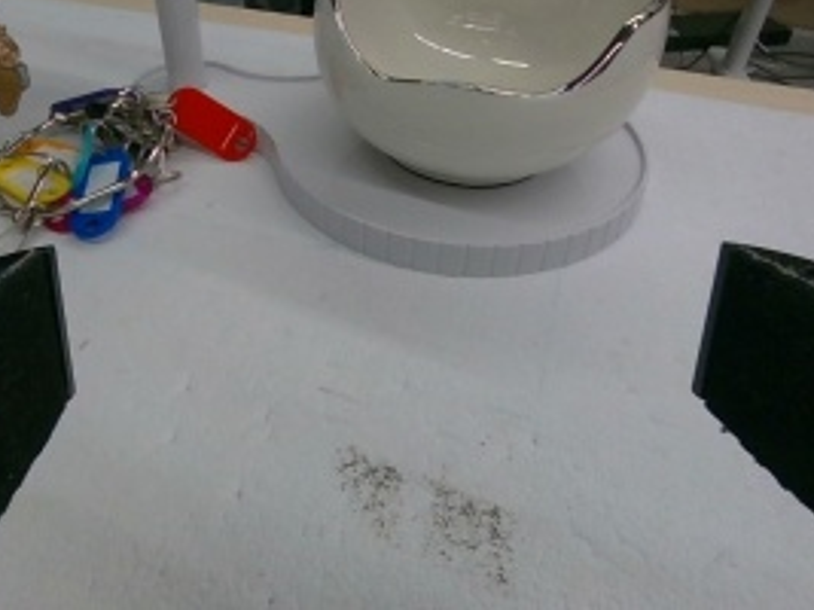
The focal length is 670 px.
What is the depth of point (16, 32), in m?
0.452
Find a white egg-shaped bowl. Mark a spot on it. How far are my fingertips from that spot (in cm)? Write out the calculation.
Where the fingertips would meet: pixel (362, 282), depth ≈ 11.2 cm
White egg-shaped bowl: pixel (492, 1), depth ≈ 30.0 cm
Forward = object depth - fingertip depth = 30.0 - 11.2 = 18.8 cm
Right of the fingertips ≈ 7.4 cm
Down from the fingertips ≈ -11.6 cm
Total distance = sqrt(forward^2 + right^2 + down^2) = sqrt(18.8^2 + 7.4^2 + (-11.6)^2) = 23.3 cm
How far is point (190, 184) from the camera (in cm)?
30.3
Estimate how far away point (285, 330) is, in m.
0.232
